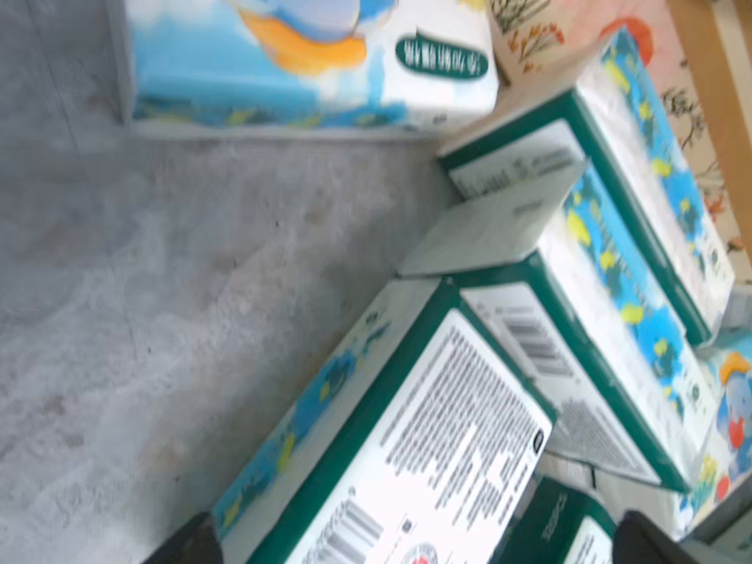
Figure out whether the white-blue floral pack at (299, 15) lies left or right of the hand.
Left.
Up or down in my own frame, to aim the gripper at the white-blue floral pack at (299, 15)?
Up.
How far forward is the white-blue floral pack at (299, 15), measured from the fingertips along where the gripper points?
Approx. 104 mm.
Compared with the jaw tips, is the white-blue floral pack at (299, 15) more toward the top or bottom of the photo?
Top.
